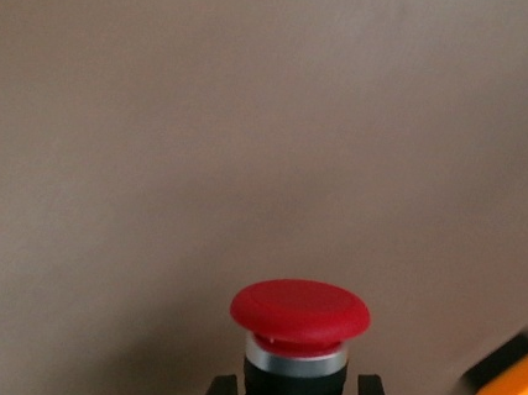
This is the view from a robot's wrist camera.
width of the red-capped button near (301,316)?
38 millimeters

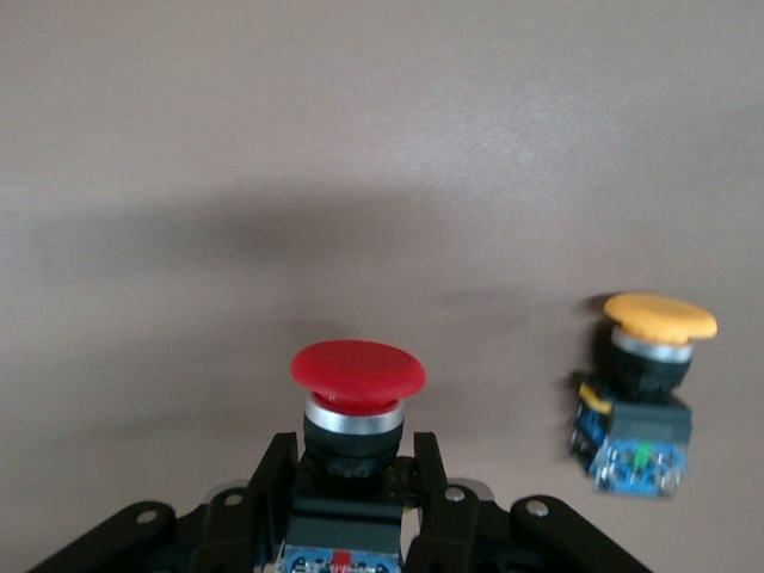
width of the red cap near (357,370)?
38 millimeters

